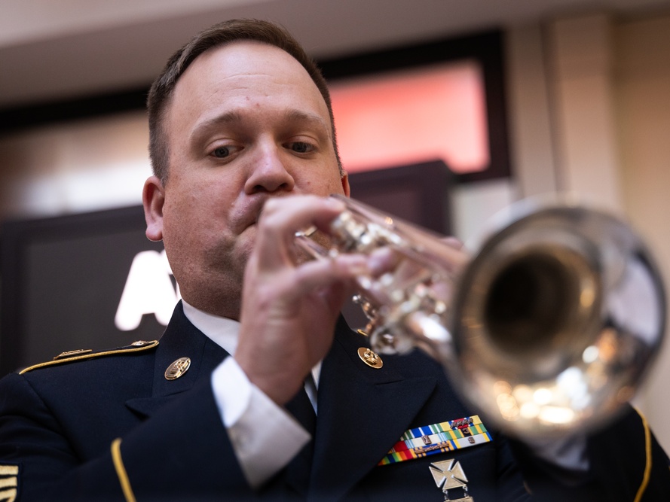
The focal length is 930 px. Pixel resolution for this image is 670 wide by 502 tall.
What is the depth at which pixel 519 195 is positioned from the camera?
463 cm

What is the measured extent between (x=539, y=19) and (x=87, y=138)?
261 cm

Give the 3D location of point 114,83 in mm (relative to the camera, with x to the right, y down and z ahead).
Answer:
(-1262, -961, 5273)

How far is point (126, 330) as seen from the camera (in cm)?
414

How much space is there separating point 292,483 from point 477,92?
3.59m

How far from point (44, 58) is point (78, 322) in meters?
1.58

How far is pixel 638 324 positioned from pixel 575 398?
0.51 feet

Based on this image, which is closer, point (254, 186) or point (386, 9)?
point (254, 186)

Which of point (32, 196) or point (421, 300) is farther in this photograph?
point (32, 196)

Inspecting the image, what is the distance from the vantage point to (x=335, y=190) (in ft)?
7.22

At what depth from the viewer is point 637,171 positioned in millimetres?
4614

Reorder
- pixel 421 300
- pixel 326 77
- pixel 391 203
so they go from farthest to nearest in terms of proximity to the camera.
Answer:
pixel 326 77 → pixel 391 203 → pixel 421 300

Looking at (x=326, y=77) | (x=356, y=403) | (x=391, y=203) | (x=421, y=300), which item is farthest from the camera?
(x=326, y=77)

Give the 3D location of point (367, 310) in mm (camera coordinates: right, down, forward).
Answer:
(64, 118, 1831)

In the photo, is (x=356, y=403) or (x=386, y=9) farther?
(x=386, y=9)

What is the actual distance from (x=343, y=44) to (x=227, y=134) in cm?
304

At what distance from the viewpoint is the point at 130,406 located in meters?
1.87

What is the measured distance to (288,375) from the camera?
5.23 ft

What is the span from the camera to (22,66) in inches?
199

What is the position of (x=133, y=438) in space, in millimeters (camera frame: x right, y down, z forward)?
(-342, 318, 1562)

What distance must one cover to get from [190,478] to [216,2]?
3394 mm

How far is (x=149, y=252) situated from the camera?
13.9 ft

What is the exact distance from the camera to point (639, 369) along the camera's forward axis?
1442 millimetres
